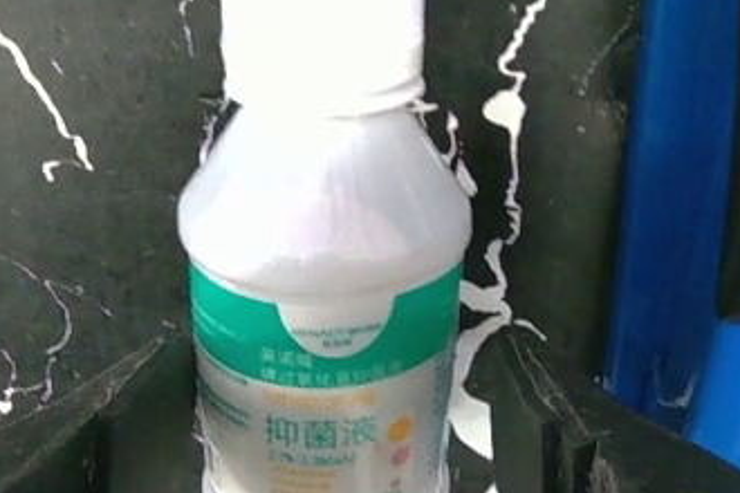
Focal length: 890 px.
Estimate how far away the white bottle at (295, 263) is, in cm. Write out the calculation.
Actual size ≈ 4.0 cm
Edges: (191, 263), (460, 263)
Size in pixels = 460 - 191 = 269 px
Depth = focal length · actual size / size in pixels = 890 · 4.0 / 269 = 13.2 cm
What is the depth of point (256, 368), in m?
0.131
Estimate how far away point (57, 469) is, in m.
0.086
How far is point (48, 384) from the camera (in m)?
0.193
